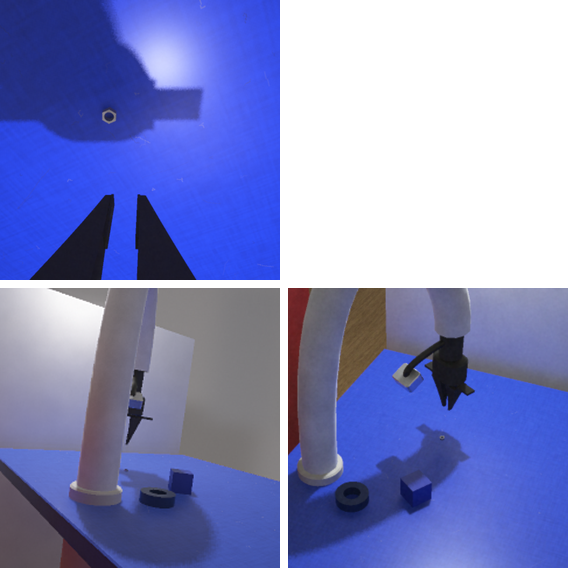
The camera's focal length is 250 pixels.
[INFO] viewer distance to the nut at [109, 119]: 7 inches.
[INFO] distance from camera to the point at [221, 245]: 10 inches.
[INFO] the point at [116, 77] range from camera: 7 inches.
